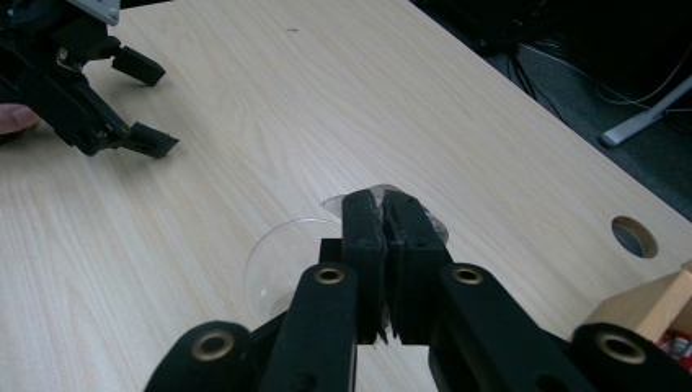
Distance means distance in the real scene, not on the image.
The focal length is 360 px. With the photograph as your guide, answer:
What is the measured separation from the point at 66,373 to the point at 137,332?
0.138 ft

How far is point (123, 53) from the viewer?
12.76 inches

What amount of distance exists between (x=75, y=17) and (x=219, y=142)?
0.448 ft

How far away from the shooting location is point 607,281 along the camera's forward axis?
1.079ft

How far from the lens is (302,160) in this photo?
0.341 m

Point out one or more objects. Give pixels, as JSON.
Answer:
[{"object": "cup", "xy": [273, 262]}]

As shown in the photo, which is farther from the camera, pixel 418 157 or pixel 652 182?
pixel 652 182

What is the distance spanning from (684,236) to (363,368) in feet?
1.266

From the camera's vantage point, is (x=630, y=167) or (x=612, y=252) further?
(x=630, y=167)

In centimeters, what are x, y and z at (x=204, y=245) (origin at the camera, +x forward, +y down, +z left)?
(27.8, 3.9, 11.0)

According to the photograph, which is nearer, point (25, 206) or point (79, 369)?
point (79, 369)

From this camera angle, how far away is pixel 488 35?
169.9cm

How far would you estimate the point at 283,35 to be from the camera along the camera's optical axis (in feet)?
1.468

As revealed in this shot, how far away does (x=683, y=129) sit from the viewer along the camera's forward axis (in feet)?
5.296

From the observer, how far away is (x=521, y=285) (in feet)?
1.014

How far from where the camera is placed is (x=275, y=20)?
0.463 meters

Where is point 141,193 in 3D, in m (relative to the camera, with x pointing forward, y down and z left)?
(0.293, -0.002, 0.169)

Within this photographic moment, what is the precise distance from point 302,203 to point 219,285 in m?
0.097
